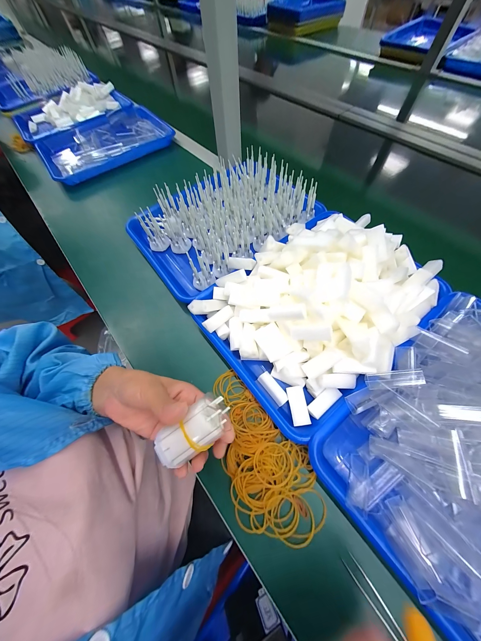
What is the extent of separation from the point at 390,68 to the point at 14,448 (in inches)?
62.53

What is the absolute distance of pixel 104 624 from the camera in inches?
5.97

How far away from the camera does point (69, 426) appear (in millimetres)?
209

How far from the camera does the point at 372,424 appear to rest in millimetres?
245

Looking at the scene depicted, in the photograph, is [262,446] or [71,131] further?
[71,131]

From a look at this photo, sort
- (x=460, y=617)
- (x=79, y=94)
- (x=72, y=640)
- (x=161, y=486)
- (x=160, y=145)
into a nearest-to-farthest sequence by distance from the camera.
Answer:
(x=72, y=640) < (x=460, y=617) < (x=161, y=486) < (x=160, y=145) < (x=79, y=94)

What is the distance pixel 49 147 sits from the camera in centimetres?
59.8

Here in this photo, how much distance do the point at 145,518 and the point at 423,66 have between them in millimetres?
1516

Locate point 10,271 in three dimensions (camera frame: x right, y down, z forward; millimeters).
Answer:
(-796, -171, 711)

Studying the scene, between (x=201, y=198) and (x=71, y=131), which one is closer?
(x=201, y=198)

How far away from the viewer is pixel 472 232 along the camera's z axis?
4.031 ft

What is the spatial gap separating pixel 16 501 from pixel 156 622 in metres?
0.181

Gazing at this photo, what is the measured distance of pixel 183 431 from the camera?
7.11 inches

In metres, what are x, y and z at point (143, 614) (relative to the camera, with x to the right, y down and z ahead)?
(-0.085, 0.258, 0.180)

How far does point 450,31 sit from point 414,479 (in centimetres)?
130.1

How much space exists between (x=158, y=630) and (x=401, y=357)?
1.264 ft

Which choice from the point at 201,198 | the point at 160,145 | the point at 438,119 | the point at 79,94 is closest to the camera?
the point at 201,198

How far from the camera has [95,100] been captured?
72.7 centimetres

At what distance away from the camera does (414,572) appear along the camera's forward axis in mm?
184

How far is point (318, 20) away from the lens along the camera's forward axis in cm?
106.4

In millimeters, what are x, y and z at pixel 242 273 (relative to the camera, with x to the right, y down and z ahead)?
(3, -68, 300)

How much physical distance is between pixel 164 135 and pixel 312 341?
0.717 m

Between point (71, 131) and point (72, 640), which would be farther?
point (71, 131)
